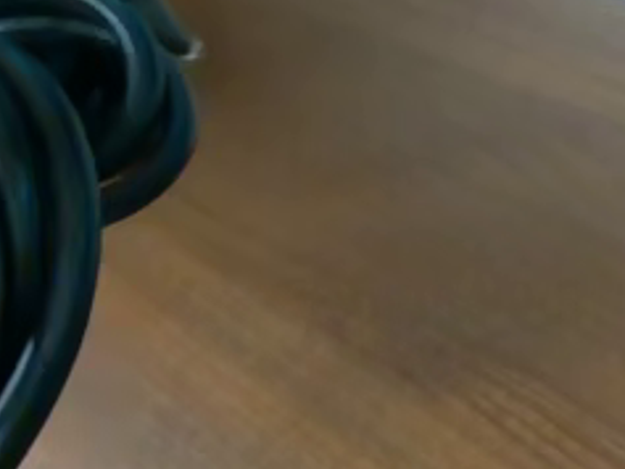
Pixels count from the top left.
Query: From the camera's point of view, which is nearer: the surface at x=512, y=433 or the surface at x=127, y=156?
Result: the surface at x=127, y=156
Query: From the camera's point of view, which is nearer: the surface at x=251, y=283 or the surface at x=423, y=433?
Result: the surface at x=423, y=433
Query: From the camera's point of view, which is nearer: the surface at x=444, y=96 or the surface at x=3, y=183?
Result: the surface at x=3, y=183
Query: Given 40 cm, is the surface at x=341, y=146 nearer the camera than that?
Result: no
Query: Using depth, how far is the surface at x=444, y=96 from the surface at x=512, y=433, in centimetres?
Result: roughly 32.4 cm
